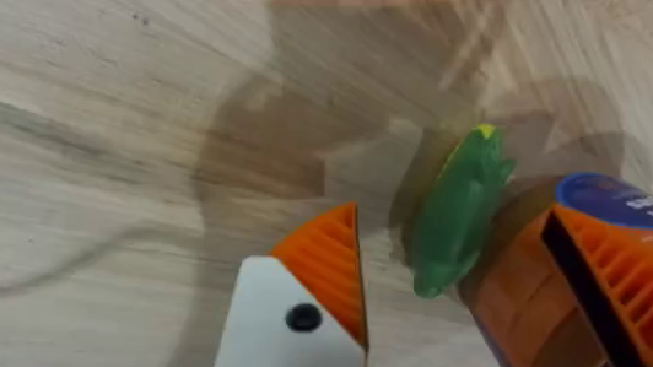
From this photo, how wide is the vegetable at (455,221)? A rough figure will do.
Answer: approx. 4 cm
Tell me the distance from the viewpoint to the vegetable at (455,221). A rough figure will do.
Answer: approx. 21 cm
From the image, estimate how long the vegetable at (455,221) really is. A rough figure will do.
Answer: approx. 9 cm
